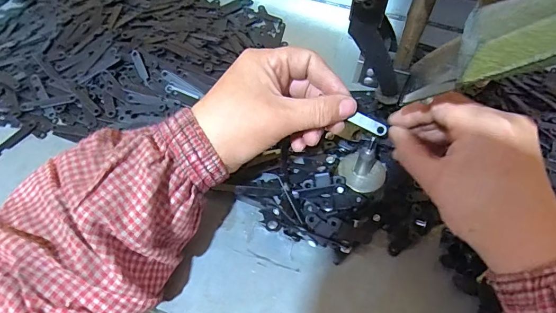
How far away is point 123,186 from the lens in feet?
0.74

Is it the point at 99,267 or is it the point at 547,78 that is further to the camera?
the point at 547,78

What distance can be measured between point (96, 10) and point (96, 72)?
0.308 feet

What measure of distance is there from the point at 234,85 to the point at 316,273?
0.15 m

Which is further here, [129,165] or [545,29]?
[129,165]

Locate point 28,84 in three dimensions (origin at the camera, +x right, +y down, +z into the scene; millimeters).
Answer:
(-247, -71, 380)

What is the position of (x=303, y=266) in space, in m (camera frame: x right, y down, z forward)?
(0.020, 0.084, 0.292)

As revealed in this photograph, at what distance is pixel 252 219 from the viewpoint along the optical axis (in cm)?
31.3

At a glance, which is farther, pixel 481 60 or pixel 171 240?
pixel 171 240

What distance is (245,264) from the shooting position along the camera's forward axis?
29.1 cm

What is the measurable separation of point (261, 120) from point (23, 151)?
24.3 centimetres

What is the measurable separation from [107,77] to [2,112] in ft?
0.34

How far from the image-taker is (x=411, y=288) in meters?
0.28

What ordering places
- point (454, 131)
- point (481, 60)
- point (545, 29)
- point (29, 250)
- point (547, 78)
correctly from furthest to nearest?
point (547, 78) > point (454, 131) > point (29, 250) > point (481, 60) > point (545, 29)

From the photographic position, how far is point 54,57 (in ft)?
1.28

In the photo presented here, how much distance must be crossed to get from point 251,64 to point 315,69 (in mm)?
47

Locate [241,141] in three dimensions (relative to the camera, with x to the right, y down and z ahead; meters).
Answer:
(-0.024, -0.010, 0.250)

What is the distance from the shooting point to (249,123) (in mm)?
248

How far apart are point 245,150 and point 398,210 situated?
5.61 inches

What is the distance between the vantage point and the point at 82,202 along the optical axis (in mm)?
214

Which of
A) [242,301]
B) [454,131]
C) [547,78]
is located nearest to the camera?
[454,131]

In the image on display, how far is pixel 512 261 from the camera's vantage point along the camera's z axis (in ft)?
0.70

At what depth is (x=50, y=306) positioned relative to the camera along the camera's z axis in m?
0.21
